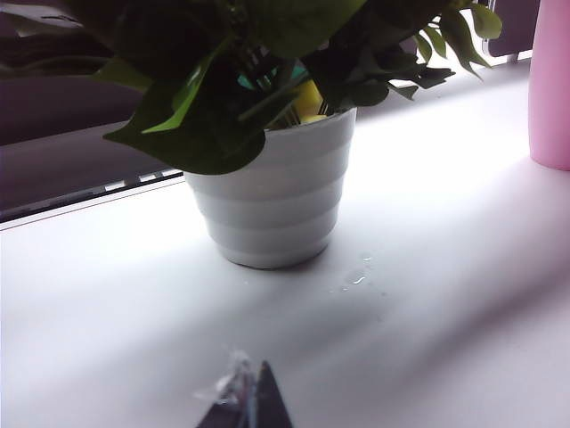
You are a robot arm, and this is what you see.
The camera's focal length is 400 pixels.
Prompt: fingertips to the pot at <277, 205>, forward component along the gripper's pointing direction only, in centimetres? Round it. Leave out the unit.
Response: 20

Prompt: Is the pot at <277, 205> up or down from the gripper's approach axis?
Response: down

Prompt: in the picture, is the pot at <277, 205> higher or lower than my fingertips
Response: Higher

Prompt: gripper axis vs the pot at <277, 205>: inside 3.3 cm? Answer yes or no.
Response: No

